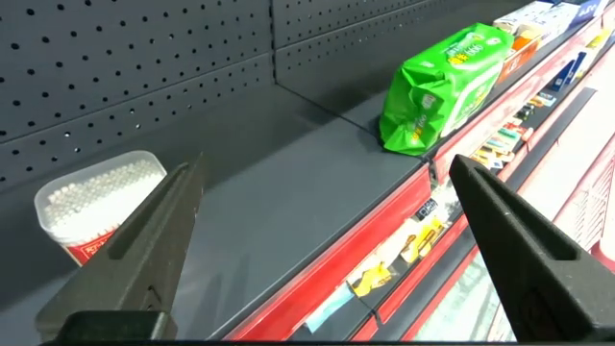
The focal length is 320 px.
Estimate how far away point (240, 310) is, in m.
0.259
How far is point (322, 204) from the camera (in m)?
0.341
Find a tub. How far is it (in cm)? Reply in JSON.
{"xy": [96, 201], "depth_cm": 24.5}
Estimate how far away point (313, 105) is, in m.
0.493
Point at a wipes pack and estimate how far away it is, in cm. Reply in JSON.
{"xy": [441, 86], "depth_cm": 31.8}
